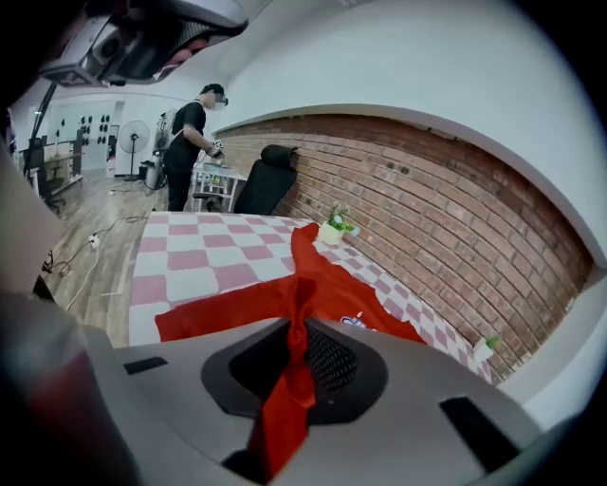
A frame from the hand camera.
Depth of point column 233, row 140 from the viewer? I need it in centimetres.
Approximately 186.7 centimetres.
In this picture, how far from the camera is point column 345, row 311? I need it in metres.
Approximately 0.302 metres.
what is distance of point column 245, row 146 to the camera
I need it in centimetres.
Approximately 156.4 centimetres.
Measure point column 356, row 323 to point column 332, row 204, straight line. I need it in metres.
Approximately 0.659 metres.
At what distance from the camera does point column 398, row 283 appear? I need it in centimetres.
Approximately 54.8 centimetres.
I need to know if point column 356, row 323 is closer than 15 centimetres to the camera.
No.
